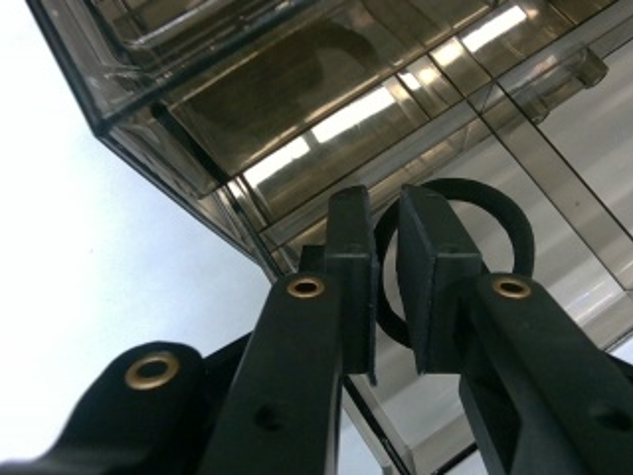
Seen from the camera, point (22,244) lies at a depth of 19 centimetres.
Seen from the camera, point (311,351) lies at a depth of 6 centimetres.
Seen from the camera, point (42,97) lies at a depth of 21 centimetres.
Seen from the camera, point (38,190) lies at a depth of 19 centimetres.
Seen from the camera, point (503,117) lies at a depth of 16 centimetres.
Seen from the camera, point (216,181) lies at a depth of 9 centimetres.
